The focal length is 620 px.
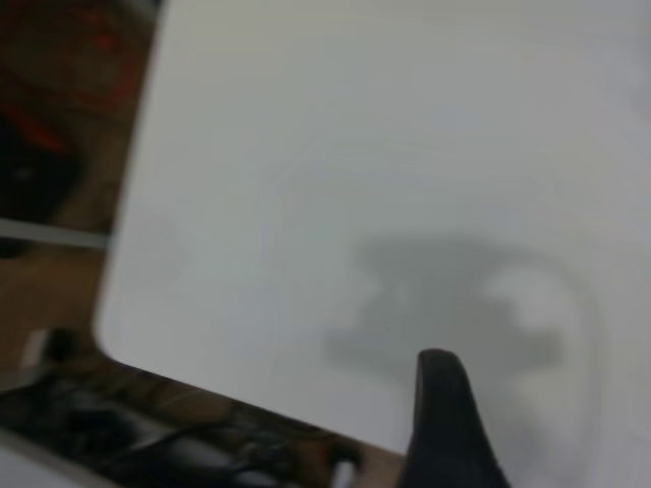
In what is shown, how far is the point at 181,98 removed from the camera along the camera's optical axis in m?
0.52

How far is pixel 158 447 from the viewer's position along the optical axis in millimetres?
1416

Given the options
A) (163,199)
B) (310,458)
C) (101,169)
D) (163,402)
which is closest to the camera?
(163,199)

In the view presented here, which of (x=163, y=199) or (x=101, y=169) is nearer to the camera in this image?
(x=163, y=199)

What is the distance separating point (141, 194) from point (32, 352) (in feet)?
4.26

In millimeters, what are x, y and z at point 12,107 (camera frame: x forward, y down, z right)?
(1608, -369, -816)

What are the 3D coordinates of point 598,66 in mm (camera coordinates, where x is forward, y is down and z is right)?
(456, -134, 193)

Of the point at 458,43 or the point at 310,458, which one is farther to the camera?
the point at 310,458

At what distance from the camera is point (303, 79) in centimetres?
49.8

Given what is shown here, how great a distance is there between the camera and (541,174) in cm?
45.8

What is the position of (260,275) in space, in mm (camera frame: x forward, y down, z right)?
(497, 19, -57)

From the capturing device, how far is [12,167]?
1481 millimetres

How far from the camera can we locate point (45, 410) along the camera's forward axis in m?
1.51

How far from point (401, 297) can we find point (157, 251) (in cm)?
20.4

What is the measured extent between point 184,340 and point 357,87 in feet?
0.80

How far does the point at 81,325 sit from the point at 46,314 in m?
0.11

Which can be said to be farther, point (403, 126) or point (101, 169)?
point (101, 169)

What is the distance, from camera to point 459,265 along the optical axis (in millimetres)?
466

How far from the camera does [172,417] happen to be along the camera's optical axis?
147.9 cm

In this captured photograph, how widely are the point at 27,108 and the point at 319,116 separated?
1.44 meters

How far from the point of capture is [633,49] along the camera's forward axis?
17.79 inches

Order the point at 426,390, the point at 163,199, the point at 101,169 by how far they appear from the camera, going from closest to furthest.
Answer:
the point at 426,390 → the point at 163,199 → the point at 101,169
